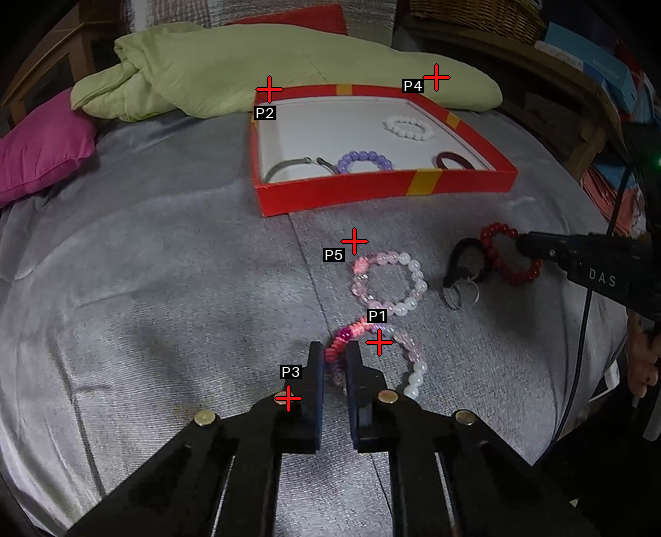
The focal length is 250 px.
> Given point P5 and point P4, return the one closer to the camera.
Point P5
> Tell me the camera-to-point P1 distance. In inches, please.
5.3 inches
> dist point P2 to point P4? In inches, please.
12.0 inches
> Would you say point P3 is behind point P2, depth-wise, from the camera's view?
No
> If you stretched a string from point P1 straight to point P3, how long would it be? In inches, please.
2.8 inches
